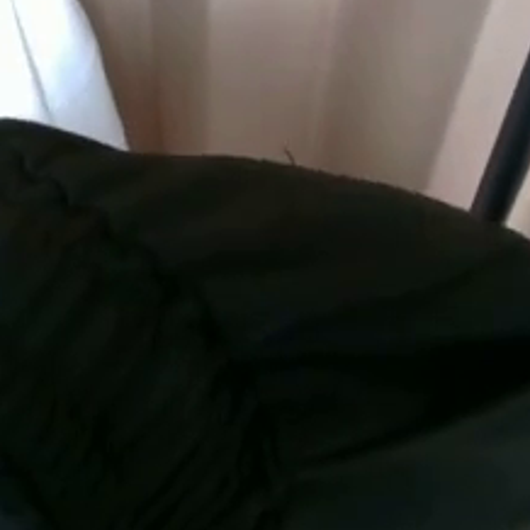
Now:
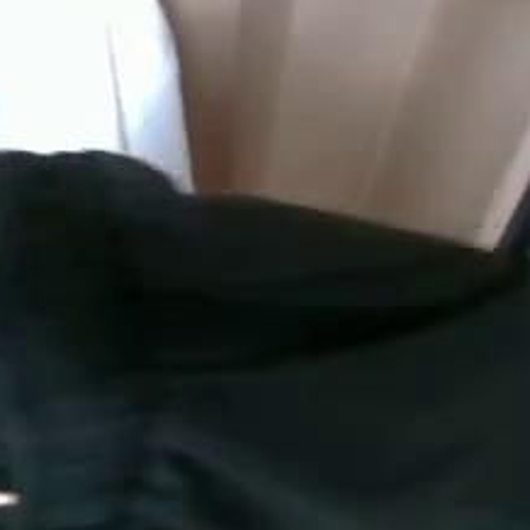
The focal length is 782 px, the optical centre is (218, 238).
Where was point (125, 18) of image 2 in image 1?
[31, 3]
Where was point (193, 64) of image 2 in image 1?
[111, 41]
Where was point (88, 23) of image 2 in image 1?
out of view
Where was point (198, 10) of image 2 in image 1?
out of view
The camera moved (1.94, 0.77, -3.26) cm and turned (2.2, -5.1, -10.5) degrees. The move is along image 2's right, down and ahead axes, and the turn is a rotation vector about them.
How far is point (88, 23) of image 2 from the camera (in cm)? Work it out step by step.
Same point in image 1: out of view, so can't triangulate
Depth ~ 59.7 cm
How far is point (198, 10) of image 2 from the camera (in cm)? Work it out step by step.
Same point in image 1: out of view, so can't triangulate
Depth ~ 65.7 cm
